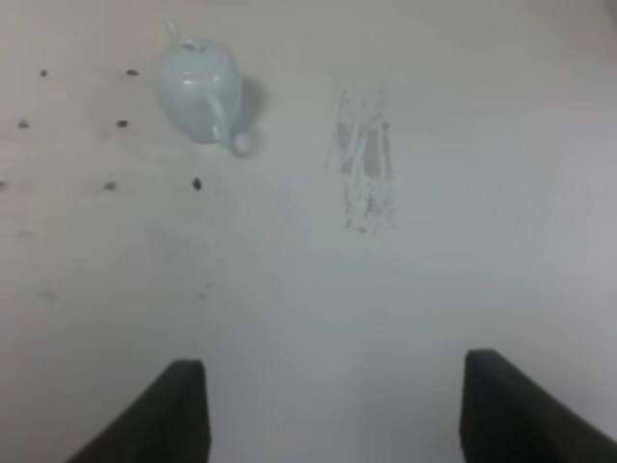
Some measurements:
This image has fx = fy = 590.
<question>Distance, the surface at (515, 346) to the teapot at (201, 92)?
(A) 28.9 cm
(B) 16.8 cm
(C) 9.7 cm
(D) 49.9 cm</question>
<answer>(A)</answer>
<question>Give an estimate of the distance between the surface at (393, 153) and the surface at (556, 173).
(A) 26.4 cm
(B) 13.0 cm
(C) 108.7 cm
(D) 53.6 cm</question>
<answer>(B)</answer>
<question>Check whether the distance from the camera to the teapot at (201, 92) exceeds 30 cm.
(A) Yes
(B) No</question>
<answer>(A)</answer>
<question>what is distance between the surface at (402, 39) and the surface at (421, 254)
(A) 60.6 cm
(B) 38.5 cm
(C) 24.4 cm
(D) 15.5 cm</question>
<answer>(C)</answer>
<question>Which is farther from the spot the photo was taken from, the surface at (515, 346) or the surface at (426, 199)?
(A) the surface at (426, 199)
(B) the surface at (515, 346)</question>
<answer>(A)</answer>
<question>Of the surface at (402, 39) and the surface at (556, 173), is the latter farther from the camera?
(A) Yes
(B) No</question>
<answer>(B)</answer>
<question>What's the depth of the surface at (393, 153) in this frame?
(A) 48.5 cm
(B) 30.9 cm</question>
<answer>(A)</answer>
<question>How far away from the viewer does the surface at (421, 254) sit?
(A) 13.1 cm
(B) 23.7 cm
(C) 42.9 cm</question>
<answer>(C)</answer>
